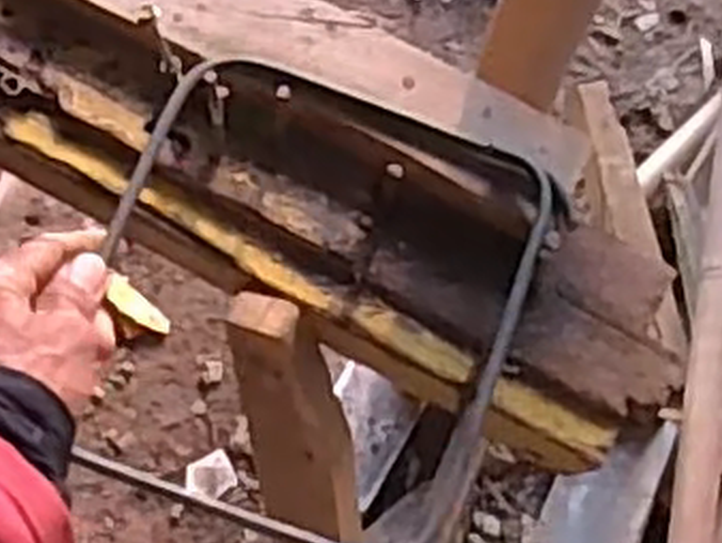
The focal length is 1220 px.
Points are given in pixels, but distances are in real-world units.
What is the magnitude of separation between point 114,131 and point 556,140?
0.23 metres

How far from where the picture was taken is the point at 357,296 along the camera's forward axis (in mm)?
616

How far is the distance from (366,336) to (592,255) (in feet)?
0.40

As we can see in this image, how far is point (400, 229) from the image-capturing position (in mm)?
623

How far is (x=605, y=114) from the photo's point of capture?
4.828 ft

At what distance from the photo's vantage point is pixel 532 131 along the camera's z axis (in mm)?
627

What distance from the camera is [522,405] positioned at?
1.982ft

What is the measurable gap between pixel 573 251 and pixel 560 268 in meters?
0.01

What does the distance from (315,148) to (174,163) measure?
2.87 inches

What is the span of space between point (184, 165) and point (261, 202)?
0.04 m

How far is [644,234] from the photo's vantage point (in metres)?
1.48

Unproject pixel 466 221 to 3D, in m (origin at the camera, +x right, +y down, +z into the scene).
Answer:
(0.053, -0.025, 0.614)

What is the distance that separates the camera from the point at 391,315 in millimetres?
612

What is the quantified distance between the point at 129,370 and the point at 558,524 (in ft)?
1.76

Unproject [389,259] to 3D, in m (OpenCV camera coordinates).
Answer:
(0.014, -0.006, 0.618)

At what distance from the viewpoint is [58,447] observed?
473mm

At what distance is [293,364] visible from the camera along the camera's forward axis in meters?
0.63

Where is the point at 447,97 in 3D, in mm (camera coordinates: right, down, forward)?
(44, -89, 627)
